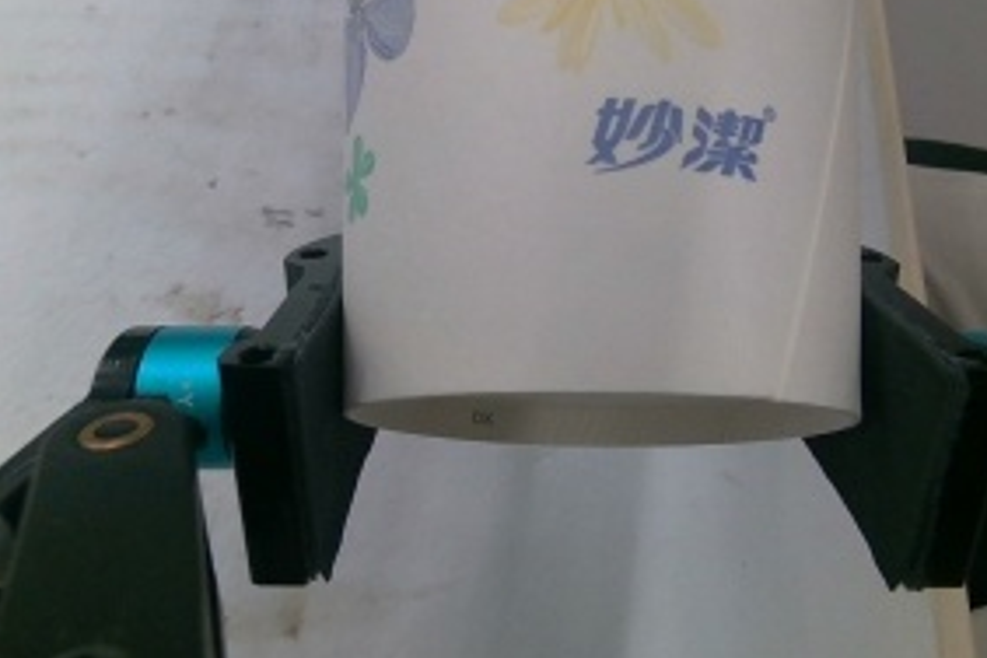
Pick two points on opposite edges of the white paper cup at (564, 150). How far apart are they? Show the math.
Real size: about 4.7 cm
Endpoints: (352, 148), (856, 154)
Size in pixels = sqrt((856 - 352)^2 + (154 - 148)^2) = 504 px
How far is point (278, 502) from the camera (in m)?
0.075
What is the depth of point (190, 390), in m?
0.073
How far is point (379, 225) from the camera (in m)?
0.069
